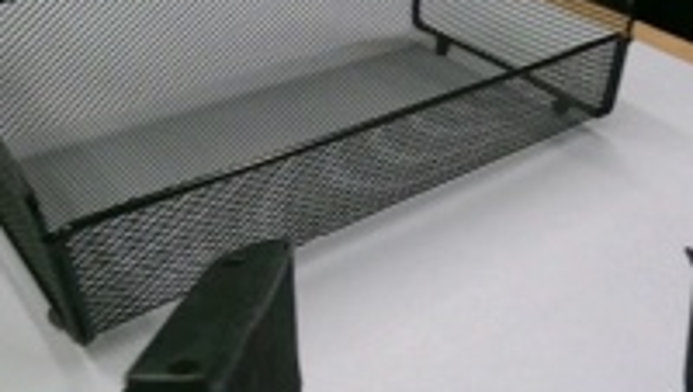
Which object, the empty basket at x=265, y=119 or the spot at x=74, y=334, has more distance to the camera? empty basket at x=265, y=119
